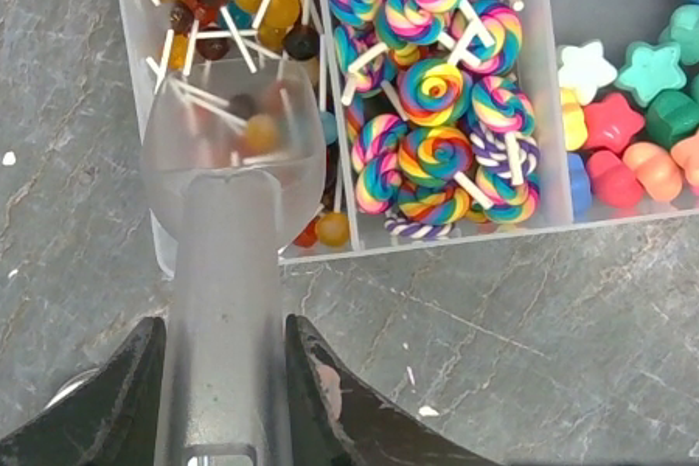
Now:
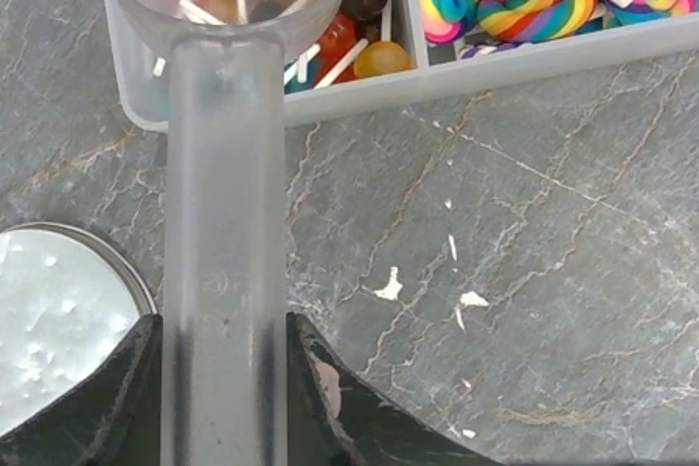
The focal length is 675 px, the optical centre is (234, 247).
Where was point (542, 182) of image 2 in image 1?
[469, 328]
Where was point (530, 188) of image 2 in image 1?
[461, 333]
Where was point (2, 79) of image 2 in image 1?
[72, 263]
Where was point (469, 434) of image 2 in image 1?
out of view
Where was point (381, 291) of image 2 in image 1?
hidden
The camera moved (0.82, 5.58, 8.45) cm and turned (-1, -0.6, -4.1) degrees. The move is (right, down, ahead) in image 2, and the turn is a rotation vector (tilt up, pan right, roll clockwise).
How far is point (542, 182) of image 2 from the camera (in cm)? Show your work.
Same point in image 1: (469, 328)
Lens distortion: small
With the camera's turn undone = (469, 328) rotated by (1, 0.6, 4.1) degrees = (470, 333)
Shift in y = 333 - 182 = 151 px
Pixels from centre = 333 - 247 = 86 px
Depth = (focal length · move down - pixels from centre · move ahead) / shift = (675 · 5.58 - 86 · 8.45) / 151 = (3766.5 - 726.7) / 151 = 3039.8 / 151 = 20.1 cm
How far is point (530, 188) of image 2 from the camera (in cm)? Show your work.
Same point in image 1: (461, 333)
Lens distortion: small
With the camera's turn undone = (461, 333) rotated by (1, 0.6, 4.1) degrees = (462, 338)
Shift in y = 338 - 188 = 150 px
Pixels from centre = 338 - 247 = 91 px
Depth = (focal length · move down - pixels from centre · move ahead) / shift = (675 · 5.58 - 91 · 8.45) / 150 = (3766.5 - 768.95) / 150 = 2997.55 / 150 = 20.0 cm
